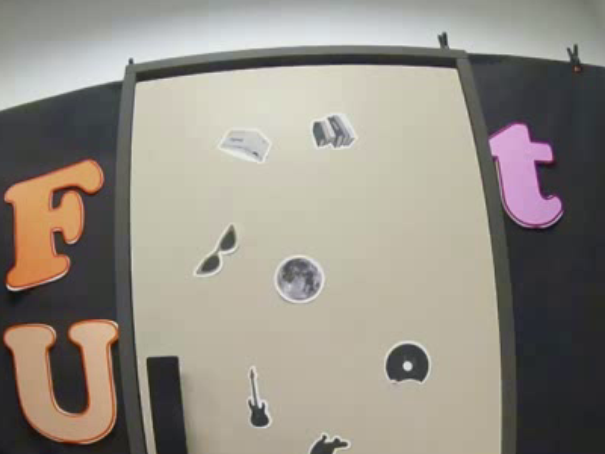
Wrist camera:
Operator: Measure the straight-line distance from the surface at (47, 109) to the shoe cabinet door at pixel (315, 365). Reply in plain English.
Robot: That's roughly 1.004m.
Operator: Measure the straight-line distance from the surface at (292, 267) to the surface at (186, 11). Reply in plain English.
Robot: That's roughly 1.159m.
Operator: Measure the straight-line distance from the surface at (274, 214) to the surface at (327, 124). Reply in plain English.
Robot: That's roughly 0.098m.
Operator: Measure the straight-line distance from the surface at (531, 139) to the surface at (161, 88). Reply in plain English.
Robot: That's roughly 0.834m.
Operator: Where along the depth axis is the surface at (47, 109), counting from the camera? Reply in plain English.
Robot: Looks like 1.025m.
Operator: Which is nearer in depth, the shoe cabinet door at pixel (315, 365) or the surface at (531, 139)? Reply in plain English.
Robot: The shoe cabinet door at pixel (315, 365) is closer to the camera.
Operator: which is nearer, the surface at (186, 11) or the surface at (327, 124)
Reply in plain English.
Robot: The closer one is the surface at (327, 124).
